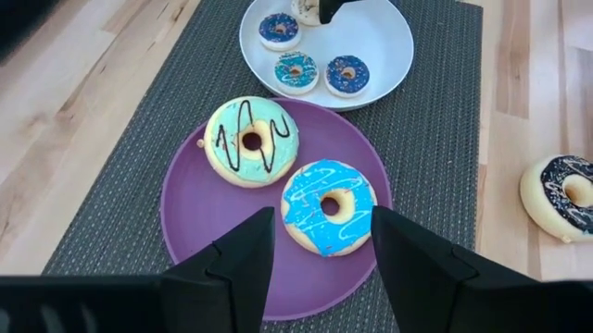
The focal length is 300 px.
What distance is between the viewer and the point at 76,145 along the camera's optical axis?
0.956 ft

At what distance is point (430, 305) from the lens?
0.219 feet

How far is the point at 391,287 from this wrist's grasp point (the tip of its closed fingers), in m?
0.032

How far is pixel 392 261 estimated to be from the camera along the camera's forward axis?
0.283 feet

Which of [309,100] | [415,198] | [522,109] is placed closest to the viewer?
[415,198]

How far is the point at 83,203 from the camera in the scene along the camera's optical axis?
27.0 cm

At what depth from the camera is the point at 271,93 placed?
1.071 feet

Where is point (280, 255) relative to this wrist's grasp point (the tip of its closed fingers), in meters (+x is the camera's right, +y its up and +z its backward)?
(-0.026, -0.054, -0.146)

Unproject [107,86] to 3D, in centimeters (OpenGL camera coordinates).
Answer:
(-20.5, 9.0, -32.0)

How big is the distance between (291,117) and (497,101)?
0.243 m

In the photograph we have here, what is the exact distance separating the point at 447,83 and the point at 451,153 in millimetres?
92

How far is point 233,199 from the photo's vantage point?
0.895 ft

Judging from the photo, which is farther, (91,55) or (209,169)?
(91,55)

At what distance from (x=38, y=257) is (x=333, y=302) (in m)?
0.248

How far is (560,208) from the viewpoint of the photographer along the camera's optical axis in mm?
264

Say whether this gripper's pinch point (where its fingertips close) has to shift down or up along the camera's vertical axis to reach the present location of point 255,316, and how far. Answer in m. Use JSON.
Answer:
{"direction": "down", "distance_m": 0.020}

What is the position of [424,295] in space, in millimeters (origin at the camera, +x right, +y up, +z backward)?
(29, -29, -69)

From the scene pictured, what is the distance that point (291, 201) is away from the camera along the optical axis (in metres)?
0.246

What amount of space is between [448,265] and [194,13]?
0.407 meters

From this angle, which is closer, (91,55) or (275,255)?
(275,255)

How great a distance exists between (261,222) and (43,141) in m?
0.315

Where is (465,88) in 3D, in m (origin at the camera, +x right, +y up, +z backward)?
(0.196, 0.096, -0.350)

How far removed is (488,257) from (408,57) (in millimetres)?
220

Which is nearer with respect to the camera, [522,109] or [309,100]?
[309,100]

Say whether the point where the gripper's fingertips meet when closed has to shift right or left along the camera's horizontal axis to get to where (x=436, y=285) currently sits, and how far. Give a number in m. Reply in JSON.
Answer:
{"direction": "right", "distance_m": 0.019}

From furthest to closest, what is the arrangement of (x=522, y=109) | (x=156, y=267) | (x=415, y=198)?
(x=522, y=109) > (x=415, y=198) > (x=156, y=267)

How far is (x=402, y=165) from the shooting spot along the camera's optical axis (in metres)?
0.304
